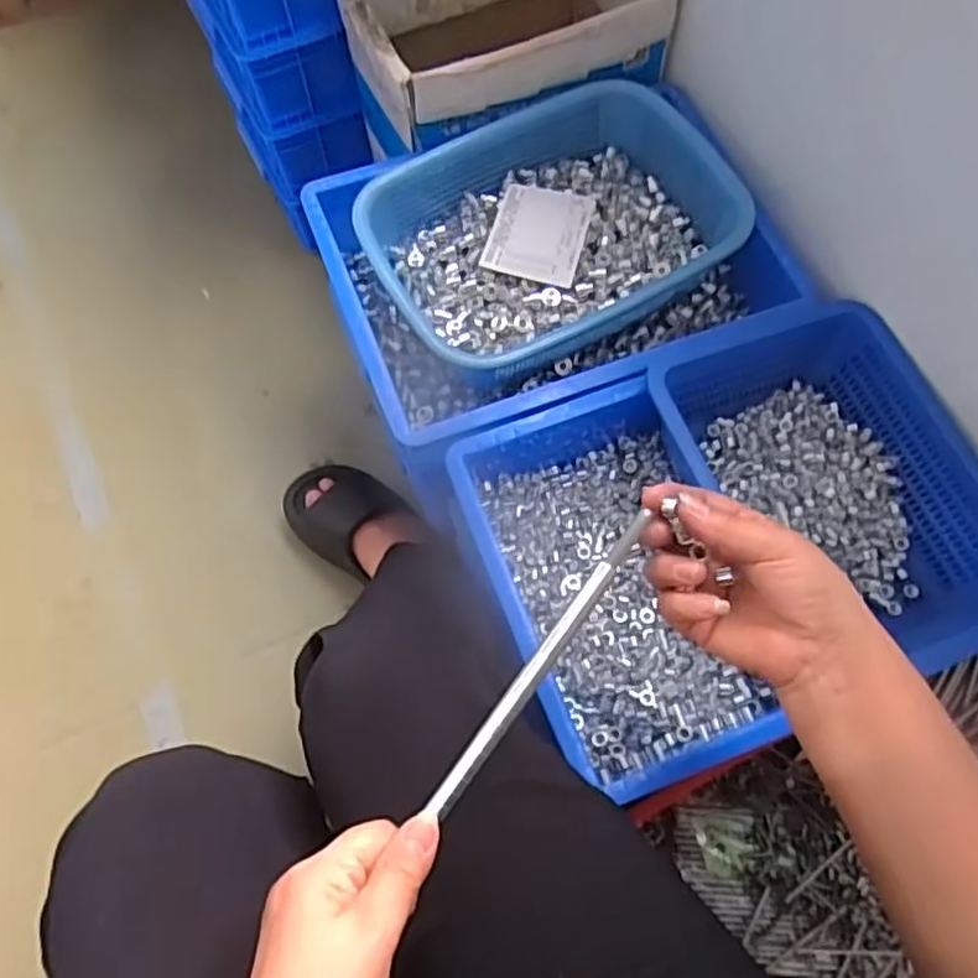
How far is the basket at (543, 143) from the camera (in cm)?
76.6
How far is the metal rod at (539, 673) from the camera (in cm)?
39.3
